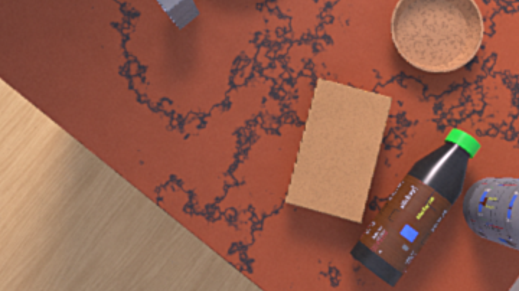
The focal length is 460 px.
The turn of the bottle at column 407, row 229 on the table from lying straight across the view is 53 degrees.
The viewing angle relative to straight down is 4 degrees.
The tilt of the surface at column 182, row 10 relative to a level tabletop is 89 degrees.
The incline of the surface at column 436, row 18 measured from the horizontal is 0 degrees.
